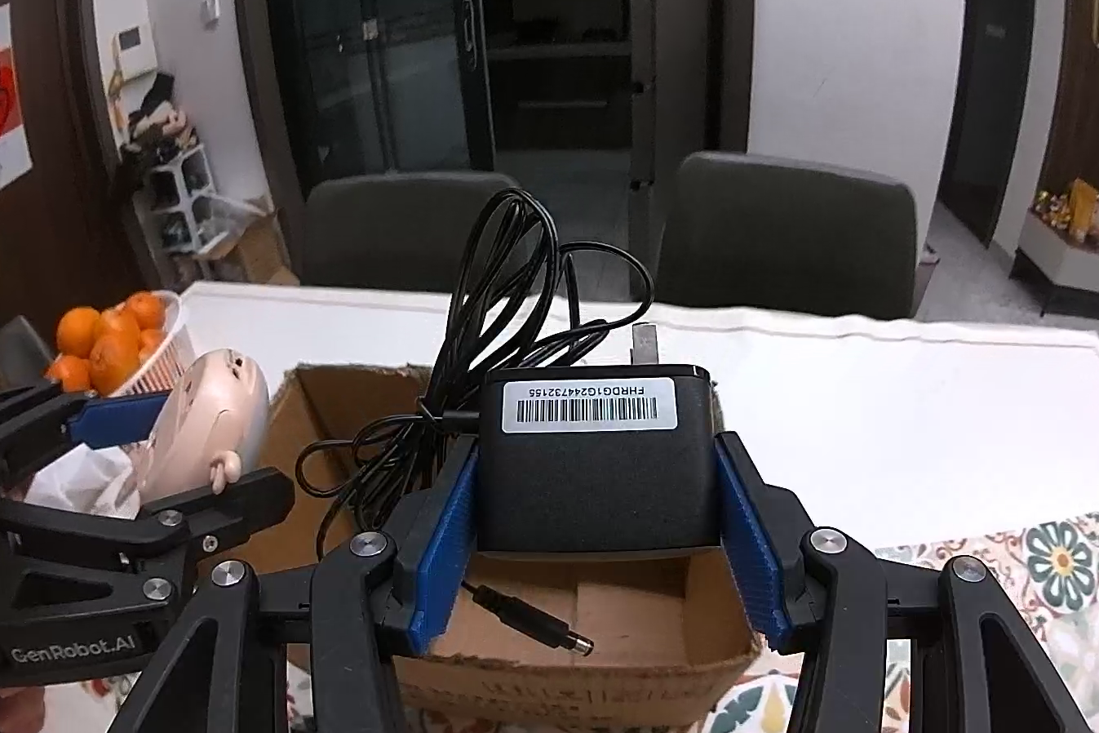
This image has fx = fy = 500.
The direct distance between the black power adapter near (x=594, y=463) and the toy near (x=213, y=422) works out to 5 inches.
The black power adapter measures 2 inches across.
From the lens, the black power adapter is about 4 inches away.
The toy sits 5 inches from the camera.
